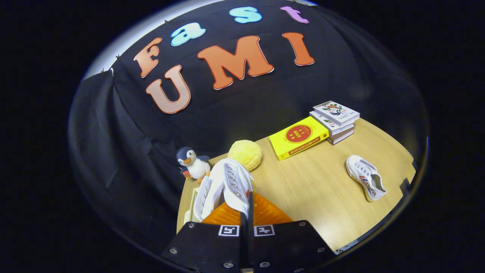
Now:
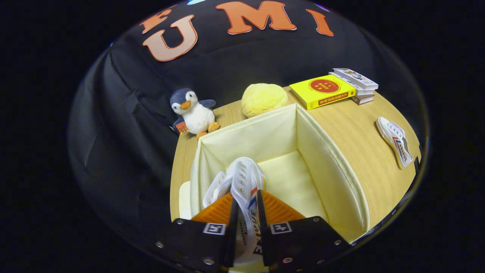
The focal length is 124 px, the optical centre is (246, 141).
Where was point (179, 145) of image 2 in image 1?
[185, 185]
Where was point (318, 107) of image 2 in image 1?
[290, 157]
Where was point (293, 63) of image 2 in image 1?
[275, 112]
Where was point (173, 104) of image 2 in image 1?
[178, 159]
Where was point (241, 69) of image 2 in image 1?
[230, 124]
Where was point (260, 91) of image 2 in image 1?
[238, 151]
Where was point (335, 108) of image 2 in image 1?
[306, 155]
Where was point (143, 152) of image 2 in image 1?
[156, 186]
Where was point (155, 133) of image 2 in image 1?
[166, 171]
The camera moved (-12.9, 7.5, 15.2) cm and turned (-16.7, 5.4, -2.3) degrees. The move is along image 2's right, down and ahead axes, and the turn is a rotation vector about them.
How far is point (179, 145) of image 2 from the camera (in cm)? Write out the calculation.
In image 1: (185, 185)
Lens distortion: too large to triangulate
Depth ≈ 49.7 cm
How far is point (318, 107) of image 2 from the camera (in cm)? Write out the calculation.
In image 1: (290, 157)
Lens distortion: too large to triangulate
Depth ≈ 41.2 cm
